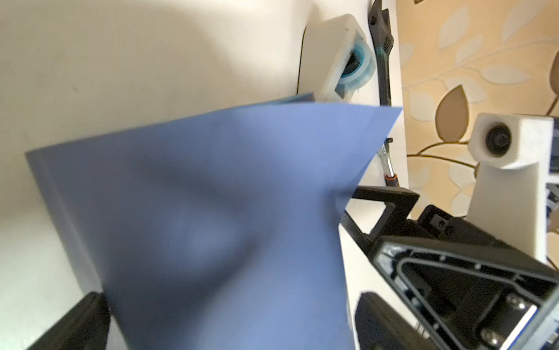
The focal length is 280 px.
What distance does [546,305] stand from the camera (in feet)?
0.543

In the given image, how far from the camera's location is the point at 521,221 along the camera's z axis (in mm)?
204

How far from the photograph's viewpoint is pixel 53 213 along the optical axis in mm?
119

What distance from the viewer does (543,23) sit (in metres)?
0.554

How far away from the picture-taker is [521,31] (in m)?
0.570

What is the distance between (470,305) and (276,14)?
9.86 inches

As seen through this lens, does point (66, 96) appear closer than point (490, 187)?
Yes

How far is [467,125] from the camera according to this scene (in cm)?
63.6

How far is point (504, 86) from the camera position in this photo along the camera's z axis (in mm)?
596

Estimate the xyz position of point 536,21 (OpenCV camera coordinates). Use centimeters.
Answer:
(45.2, -26.0, 55.7)

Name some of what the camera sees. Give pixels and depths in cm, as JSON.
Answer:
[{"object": "small white tape holder", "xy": [341, 60], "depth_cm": 27.7}]

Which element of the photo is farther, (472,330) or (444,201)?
(444,201)

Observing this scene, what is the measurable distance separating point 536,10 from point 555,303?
0.605 metres

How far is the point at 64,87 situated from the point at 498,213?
0.276 m

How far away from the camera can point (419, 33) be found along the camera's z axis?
2.145ft

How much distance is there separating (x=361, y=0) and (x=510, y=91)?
35.0 cm

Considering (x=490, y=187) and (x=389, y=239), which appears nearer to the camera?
(x=389, y=239)

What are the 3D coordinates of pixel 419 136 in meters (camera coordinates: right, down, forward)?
(0.310, -0.085, 0.686)
